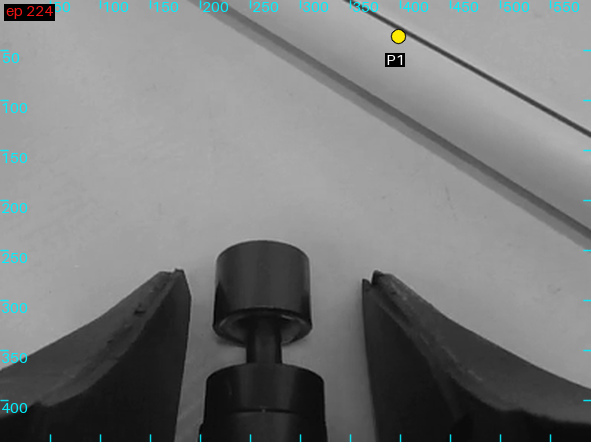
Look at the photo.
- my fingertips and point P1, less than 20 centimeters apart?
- Yes
